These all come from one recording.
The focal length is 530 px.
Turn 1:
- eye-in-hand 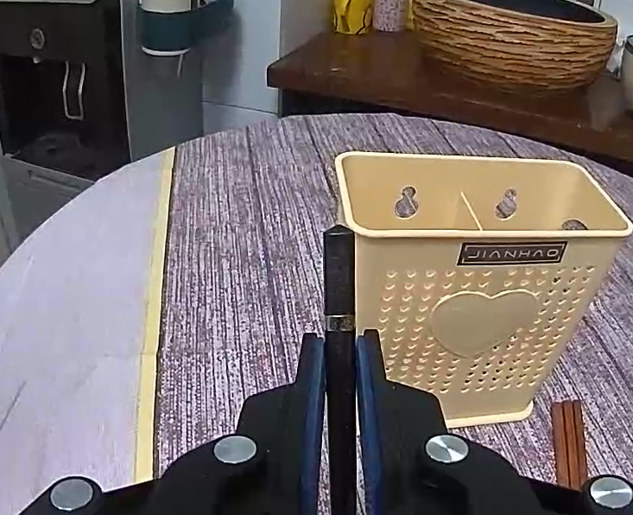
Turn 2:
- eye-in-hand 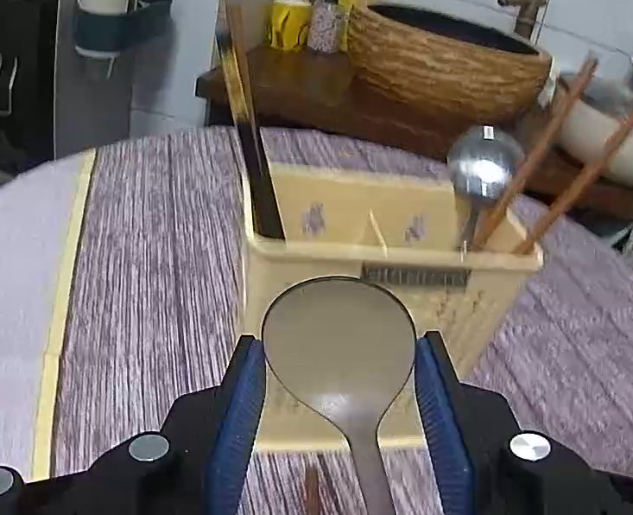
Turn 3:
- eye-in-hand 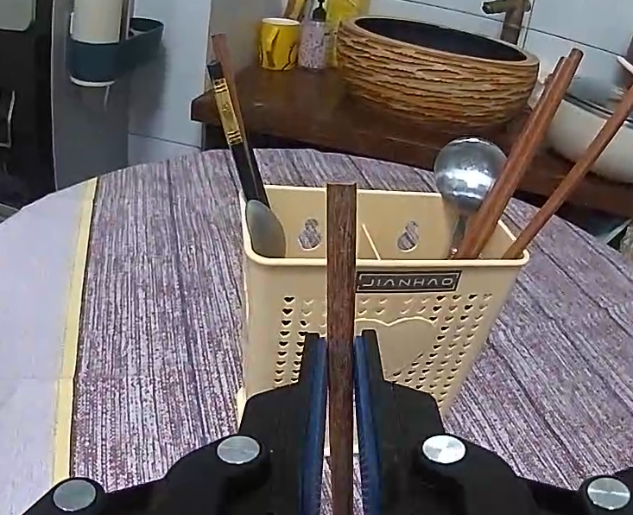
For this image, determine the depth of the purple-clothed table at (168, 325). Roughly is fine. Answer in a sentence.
The purple-clothed table at (168, 325) appears at a camera distance of 40 centimeters.
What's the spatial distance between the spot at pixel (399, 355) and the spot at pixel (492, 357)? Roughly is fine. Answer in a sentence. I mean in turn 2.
The direct distance between the spot at pixel (399, 355) and the spot at pixel (492, 357) works out to 31 centimeters.
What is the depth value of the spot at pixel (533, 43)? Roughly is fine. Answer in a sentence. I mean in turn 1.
The camera depth at the spot at pixel (533, 43) is 71 centimeters.
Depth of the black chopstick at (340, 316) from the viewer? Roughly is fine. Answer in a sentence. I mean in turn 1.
The distance from the camera to the black chopstick at (340, 316) is 11 centimeters.
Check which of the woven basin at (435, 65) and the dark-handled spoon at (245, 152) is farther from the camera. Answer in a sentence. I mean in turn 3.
Out of the woven basin at (435, 65) and the dark-handled spoon at (245, 152), the one further from the camera is the woven basin.
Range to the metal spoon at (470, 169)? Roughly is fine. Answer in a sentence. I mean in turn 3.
The camera depth at the metal spoon at (470, 169) is 30 centimeters.
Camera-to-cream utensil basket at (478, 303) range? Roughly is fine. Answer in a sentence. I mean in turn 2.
The estimated depth of the cream utensil basket at (478, 303) from the camera is 25 centimeters.
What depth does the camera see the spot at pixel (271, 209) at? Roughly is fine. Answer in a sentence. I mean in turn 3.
The camera depth at the spot at pixel (271, 209) is 29 centimeters.
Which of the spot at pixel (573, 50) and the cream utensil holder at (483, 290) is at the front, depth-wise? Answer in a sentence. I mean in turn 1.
For the spot at pixel (573, 50) versus the cream utensil holder at (483, 290), closer to the camera is the cream utensil holder at (483, 290).
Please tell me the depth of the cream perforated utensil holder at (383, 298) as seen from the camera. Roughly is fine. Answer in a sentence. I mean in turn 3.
The photo places the cream perforated utensil holder at (383, 298) at a depth of 25 centimeters.
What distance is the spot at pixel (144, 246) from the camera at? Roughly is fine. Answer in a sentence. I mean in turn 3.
The spot at pixel (144, 246) has a depth from the camera of 48 centimeters.
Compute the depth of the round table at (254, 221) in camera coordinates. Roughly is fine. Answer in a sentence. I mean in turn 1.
The distance from the camera to the round table at (254, 221) is 48 centimeters.
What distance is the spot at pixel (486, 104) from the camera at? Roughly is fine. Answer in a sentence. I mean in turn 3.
The spot at pixel (486, 104) is at a depth of 81 centimeters.
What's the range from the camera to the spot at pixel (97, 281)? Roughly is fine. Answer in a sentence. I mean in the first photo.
The camera sees the spot at pixel (97, 281) at a depth of 40 centimeters.
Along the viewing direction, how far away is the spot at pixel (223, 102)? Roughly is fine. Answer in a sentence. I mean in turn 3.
The camera depth at the spot at pixel (223, 102) is 24 centimeters.
